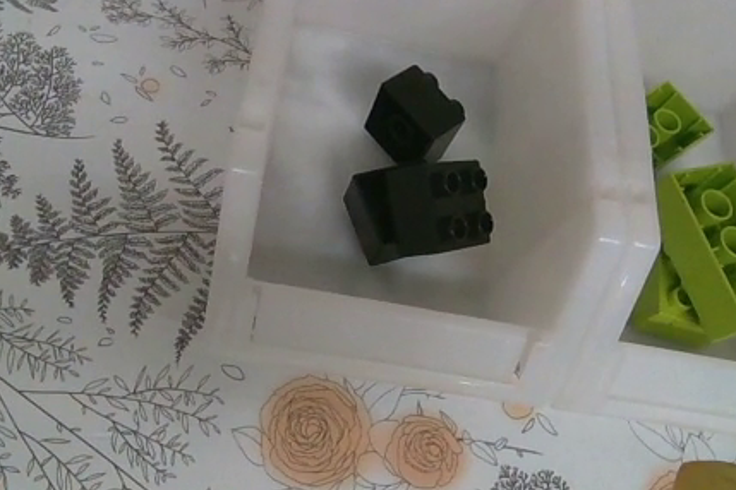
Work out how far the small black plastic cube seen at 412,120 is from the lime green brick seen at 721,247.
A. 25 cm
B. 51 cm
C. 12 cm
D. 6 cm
C
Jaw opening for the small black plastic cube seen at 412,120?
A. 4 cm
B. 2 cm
A
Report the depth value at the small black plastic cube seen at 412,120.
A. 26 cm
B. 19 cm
A
